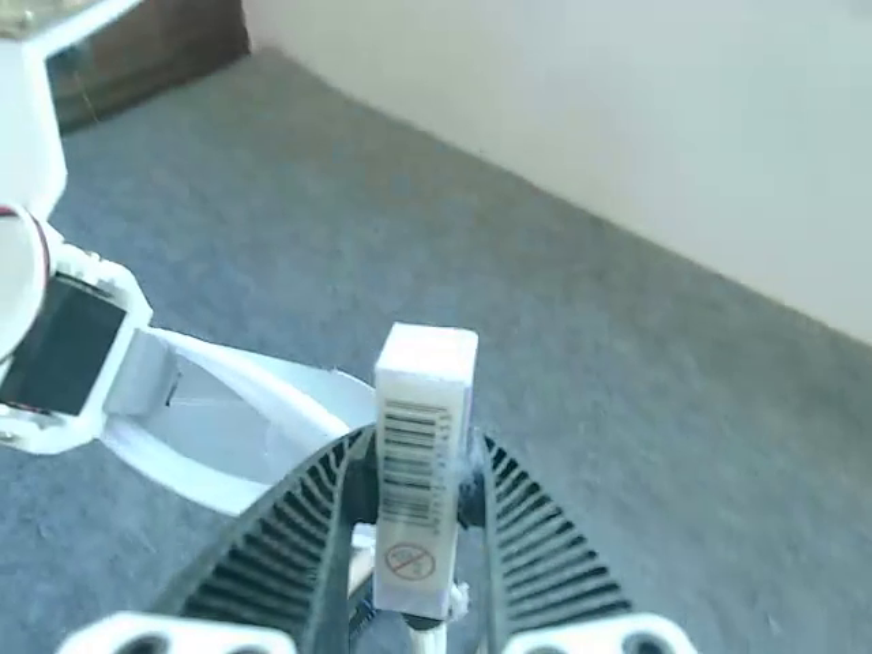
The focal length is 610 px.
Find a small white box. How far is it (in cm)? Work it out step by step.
Pixel: (423, 451)
Edges: (378, 469), (466, 475)
Span in pixels = √((466 − 378)² + (475 − 469)²) = 88 px
Real span ≈ 1.7 cm
Depth = focal length × real span / span in pixels = 610 × 1.7 / 88 = 11.8 cm
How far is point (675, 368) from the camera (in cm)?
44.1
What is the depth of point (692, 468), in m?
0.390
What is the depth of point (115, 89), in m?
0.685
